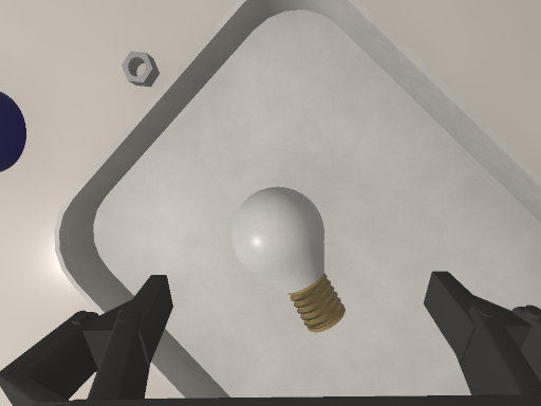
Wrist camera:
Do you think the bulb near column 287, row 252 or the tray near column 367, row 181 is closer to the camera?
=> bulb
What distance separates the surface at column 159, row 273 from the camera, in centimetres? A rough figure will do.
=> 22
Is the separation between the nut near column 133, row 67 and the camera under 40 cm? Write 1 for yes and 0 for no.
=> 1
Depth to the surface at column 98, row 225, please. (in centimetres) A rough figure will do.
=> 22
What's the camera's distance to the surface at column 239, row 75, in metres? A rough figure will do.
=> 0.20
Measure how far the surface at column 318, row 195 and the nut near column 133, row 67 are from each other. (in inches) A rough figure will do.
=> 6
